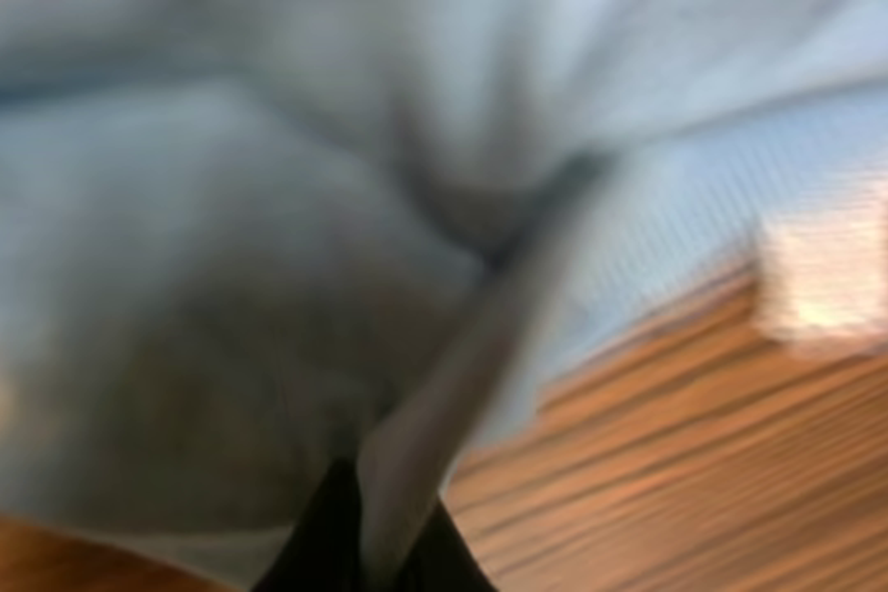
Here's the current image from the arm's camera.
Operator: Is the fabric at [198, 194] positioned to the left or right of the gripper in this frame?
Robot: left
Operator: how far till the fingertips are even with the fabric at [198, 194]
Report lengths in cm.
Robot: 2.4
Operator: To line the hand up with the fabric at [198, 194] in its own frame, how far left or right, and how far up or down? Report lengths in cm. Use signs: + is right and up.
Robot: -3.2, 4.6
